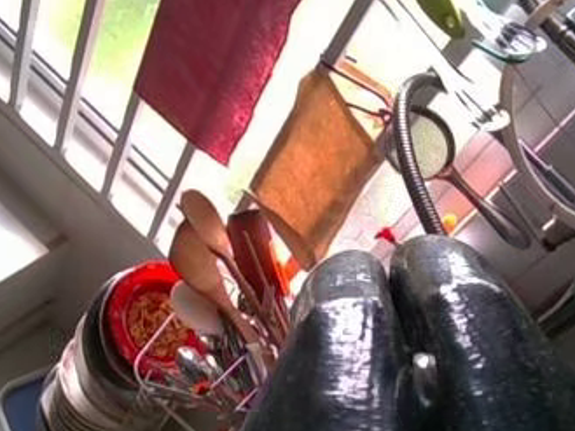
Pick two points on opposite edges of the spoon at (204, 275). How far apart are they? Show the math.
Physical span ≈ 15.8 cm
Edges: (175, 236), (254, 342)
Span in pixels = √((254 − 175)² + (342 − 236)²) = 132 px
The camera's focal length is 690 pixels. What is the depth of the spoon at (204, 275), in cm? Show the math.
Distance = focal length × physical span ÷ span in pixels = 690 × 15.8 ÷ 132 = 82.6 cm
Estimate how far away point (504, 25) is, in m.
0.526
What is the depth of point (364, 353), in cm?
6.3
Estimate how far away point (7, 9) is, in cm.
98.9
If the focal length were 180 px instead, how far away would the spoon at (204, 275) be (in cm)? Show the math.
Distance = focal length × physical span ÷ span in pixels = 180 × 15.8 ÷ 132 = 21.5 cm
